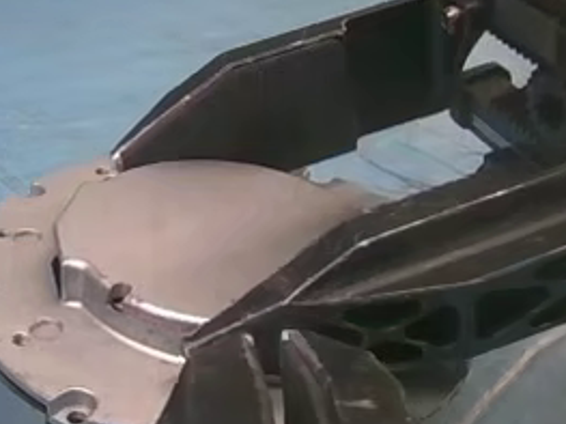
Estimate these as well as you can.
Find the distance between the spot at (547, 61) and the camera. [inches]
5.9 in
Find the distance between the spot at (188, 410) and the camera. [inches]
3.1 in
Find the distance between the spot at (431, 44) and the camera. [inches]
7.1 in
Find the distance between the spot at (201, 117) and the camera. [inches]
6.6 in
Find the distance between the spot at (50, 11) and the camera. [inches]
17.9 in
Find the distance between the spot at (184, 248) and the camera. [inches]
5.6 in
